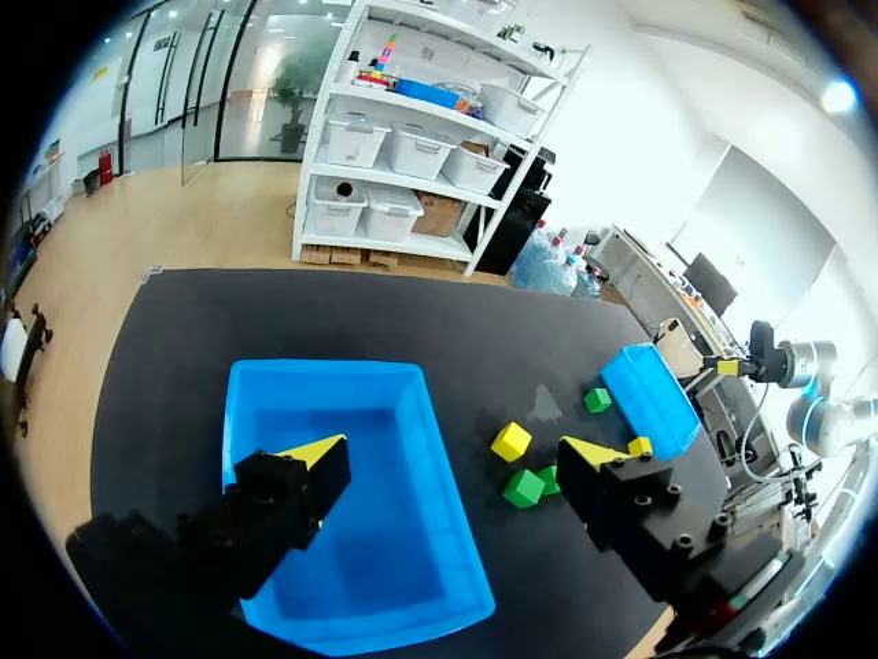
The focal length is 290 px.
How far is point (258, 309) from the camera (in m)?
0.30
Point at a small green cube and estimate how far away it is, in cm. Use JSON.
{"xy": [546, 474], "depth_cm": 29.4}
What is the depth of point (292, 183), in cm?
190.4
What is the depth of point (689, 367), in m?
1.39
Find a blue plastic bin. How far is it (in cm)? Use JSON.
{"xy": [388, 575], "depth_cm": 18.1}
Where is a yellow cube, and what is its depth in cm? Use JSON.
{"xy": [511, 445], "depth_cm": 29.2}
